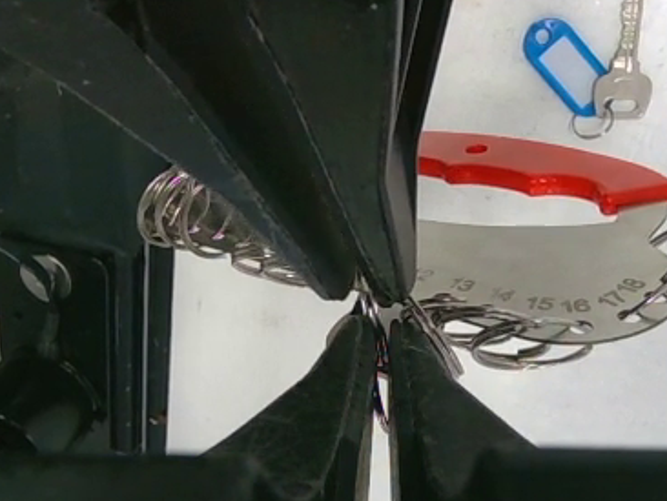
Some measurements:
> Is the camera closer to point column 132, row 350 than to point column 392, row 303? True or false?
False
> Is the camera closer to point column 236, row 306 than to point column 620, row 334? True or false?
False
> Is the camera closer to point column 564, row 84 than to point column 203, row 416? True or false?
True
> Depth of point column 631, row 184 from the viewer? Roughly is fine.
Approximately 169 mm
